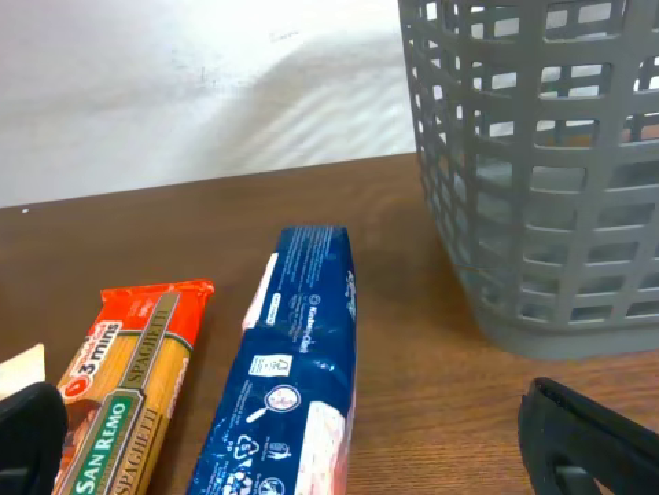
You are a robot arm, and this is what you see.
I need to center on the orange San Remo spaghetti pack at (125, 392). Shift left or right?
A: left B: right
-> A
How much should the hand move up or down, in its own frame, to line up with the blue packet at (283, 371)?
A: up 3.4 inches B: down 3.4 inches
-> B
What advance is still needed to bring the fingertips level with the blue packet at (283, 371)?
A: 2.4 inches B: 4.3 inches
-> B
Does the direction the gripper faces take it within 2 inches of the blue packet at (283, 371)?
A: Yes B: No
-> B
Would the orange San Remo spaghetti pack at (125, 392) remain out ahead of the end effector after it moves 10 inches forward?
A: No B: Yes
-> A
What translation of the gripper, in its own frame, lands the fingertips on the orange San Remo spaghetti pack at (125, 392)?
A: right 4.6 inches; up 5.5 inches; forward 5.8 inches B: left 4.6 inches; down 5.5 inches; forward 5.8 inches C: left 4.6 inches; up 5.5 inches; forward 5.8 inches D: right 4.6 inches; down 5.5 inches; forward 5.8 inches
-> B
